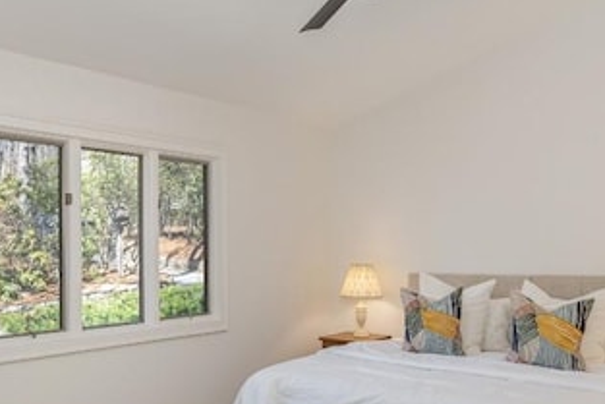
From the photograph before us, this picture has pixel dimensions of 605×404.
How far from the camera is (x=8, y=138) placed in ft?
10.9

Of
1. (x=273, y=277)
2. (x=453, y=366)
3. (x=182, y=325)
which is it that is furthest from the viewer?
(x=273, y=277)

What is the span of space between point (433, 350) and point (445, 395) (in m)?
1.10

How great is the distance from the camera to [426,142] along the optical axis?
513 cm

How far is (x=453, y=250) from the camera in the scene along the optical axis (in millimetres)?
4920

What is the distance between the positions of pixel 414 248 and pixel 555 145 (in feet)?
4.16

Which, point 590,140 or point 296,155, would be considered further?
point 296,155

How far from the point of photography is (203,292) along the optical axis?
14.5 ft

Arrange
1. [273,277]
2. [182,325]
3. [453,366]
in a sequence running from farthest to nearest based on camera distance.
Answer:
[273,277], [182,325], [453,366]

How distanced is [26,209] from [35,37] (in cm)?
92

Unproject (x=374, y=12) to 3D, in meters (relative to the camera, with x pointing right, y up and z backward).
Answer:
(0.41, 1.11, -3.91)

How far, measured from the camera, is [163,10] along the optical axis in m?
3.32

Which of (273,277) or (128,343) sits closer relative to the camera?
(128,343)

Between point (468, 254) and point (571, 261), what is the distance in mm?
723

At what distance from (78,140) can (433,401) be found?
243 cm

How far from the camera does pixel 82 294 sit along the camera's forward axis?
355 centimetres

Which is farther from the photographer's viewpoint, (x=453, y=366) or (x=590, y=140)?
(x=590, y=140)

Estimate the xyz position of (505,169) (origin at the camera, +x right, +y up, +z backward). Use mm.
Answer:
(1480, 218, -4750)

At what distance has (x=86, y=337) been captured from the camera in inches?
136

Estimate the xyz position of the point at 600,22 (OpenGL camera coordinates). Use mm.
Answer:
(1953, 1160, -4461)

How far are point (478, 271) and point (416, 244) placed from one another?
1.83 ft

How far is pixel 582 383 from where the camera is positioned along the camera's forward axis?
304cm

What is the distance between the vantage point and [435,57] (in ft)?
15.6
